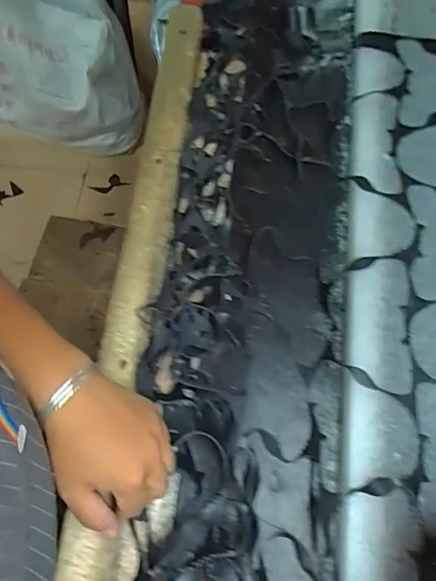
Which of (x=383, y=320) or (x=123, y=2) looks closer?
(x=383, y=320)

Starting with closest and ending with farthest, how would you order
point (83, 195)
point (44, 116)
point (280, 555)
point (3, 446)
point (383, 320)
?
point (3, 446), point (280, 555), point (383, 320), point (44, 116), point (83, 195)

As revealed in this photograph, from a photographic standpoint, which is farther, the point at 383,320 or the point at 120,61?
the point at 120,61

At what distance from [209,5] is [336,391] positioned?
20.11 inches

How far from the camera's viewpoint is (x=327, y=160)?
23.27 inches

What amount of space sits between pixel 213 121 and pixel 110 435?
399 mm

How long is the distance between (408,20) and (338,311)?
39.3 centimetres

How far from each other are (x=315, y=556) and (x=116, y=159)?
145.3 cm

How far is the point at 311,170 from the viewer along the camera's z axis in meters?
0.584

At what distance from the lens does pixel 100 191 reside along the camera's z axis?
164.2 centimetres

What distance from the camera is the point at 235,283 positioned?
493mm

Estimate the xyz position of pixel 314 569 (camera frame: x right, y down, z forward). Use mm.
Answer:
(84, 242, 402)

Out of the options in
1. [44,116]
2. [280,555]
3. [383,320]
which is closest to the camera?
[280,555]

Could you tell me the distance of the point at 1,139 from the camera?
157.3 centimetres

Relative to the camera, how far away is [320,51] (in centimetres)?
65.2

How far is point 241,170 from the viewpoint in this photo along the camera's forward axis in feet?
1.827

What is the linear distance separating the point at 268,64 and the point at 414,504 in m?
0.504

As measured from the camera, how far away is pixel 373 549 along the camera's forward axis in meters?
0.382

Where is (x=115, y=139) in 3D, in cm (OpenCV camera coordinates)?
(-33.6, -49.2, 159.8)

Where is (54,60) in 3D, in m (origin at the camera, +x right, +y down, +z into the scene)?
(-0.456, -0.639, 1.372)

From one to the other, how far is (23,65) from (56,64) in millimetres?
90

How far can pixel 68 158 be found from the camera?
161.1cm
